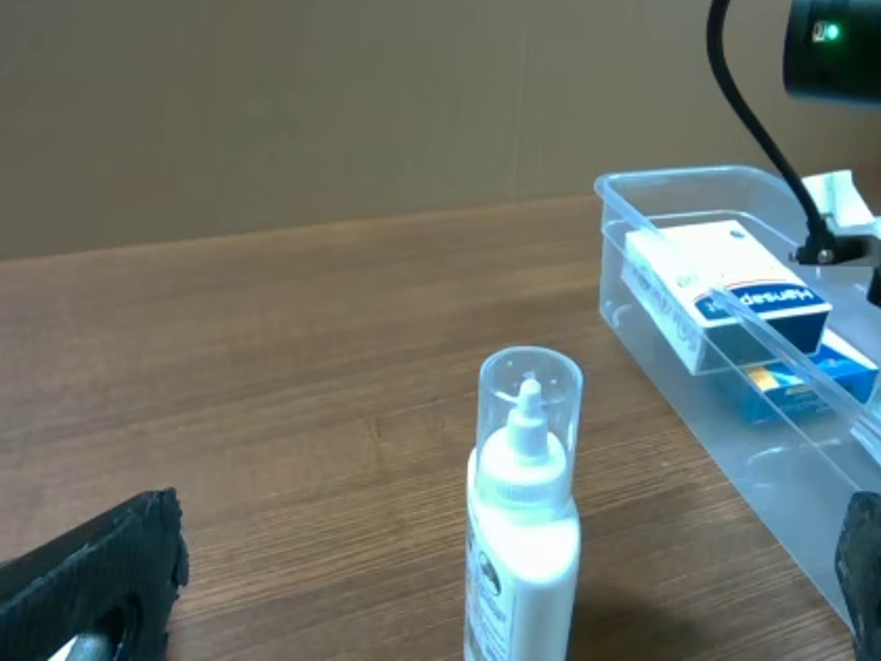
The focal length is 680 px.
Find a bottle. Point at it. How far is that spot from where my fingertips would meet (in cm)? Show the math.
Where the fingertips would meet: pixel (509, 526), depth ~ 9.5 cm
Bottle: pixel (529, 387), depth ~ 19.0 cm
Forward = object depth - fingertip depth = 19.0 - 9.5 = 9.5 cm
Right of the fingertips ~ 0.5 cm
Down from the fingertips ~ -0.5 cm
Distance = sqrt(forward**2 + right**2 + down**2) = sqrt(9.5**2 + 0.5**2 + (-0.5)**2) = 9.5 cm
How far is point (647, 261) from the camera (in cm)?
39.1
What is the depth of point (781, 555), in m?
0.311
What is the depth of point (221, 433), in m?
0.370
